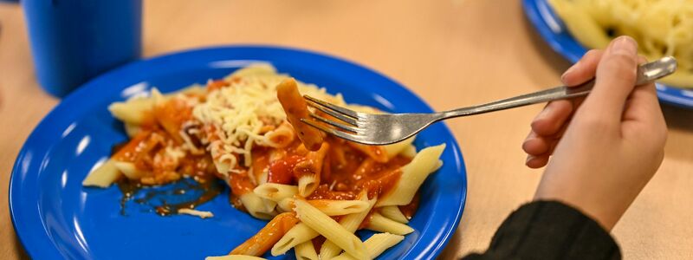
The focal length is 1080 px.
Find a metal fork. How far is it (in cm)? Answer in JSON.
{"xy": [418, 121], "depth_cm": 55.2}
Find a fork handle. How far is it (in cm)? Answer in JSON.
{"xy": [566, 91], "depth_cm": 50.9}
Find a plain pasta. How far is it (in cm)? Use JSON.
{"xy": [413, 177], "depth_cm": 55.6}
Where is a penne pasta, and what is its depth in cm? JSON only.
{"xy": [298, 113], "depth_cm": 53.2}
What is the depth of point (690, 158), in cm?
62.5
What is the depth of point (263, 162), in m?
0.570
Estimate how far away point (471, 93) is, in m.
0.673
